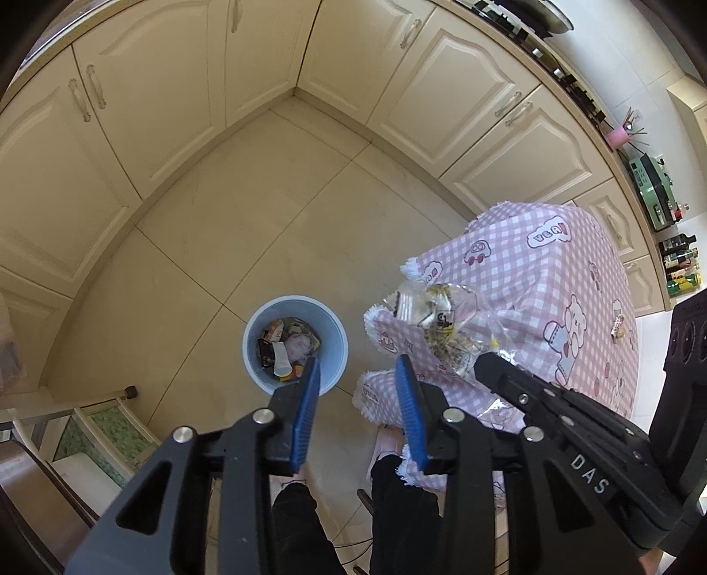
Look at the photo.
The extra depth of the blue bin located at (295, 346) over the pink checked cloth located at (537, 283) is 48.9 centimeters.
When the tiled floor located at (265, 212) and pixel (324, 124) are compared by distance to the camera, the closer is the tiled floor located at (265, 212).
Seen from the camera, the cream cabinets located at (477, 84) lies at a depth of 62.5 centimeters.
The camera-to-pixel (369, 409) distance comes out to 71.4 centimeters.
